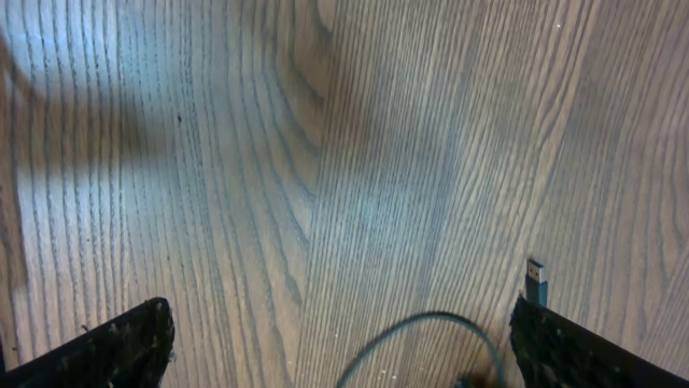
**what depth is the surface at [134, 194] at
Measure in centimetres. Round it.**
Approximately 22 centimetres.

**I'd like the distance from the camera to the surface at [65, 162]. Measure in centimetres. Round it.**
Roughly 21 centimetres from the viewpoint.

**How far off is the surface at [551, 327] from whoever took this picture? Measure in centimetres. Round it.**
About 8 centimetres from the camera.

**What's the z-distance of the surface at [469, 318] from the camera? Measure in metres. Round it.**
I'd estimate 0.27 metres.

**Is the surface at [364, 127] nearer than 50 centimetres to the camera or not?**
Yes

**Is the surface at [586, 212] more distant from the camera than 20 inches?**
No

